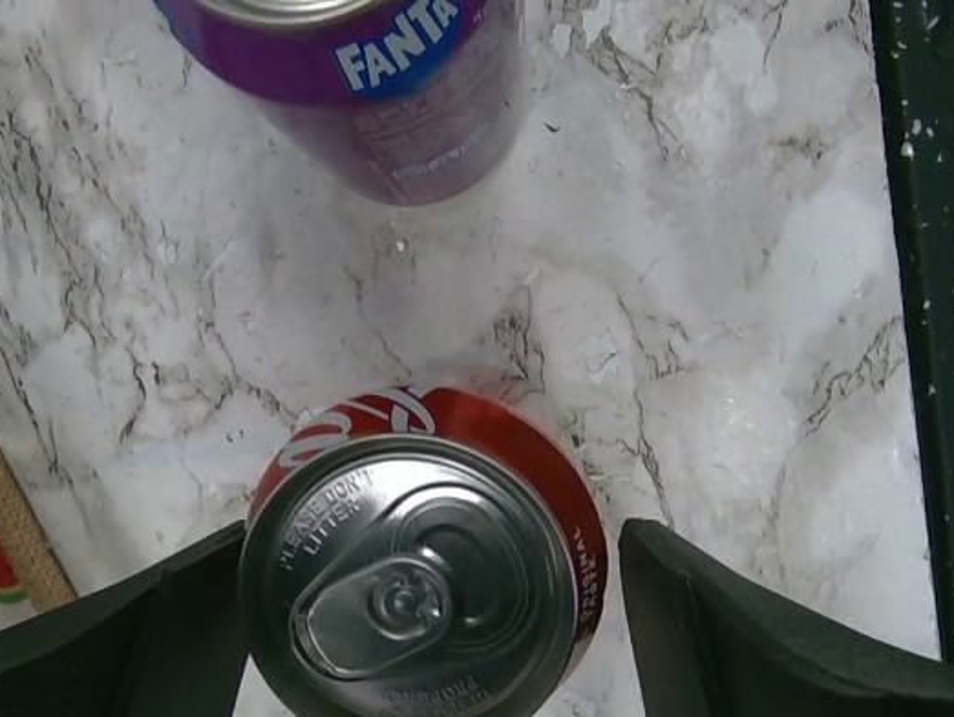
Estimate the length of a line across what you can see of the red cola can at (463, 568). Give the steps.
Real size ≈ 6.1 cm
Edge pixels: (240, 588), (606, 556)
Size in pixels = √((606 - 240)² + (588 - 556)²) = 367 px
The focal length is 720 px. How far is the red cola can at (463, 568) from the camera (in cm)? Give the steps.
Distance from the camera = focal length × real size / size in pixels = 720 × 6.1 / 367 = 12.0 cm
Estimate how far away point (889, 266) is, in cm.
20.5
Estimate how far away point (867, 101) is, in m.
0.199
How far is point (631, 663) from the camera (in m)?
0.230
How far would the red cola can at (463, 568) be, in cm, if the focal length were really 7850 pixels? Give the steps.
Distance from the camera = focal length × real size / size in pixels = 7850 × 6.1 / 367 = 130.5 cm
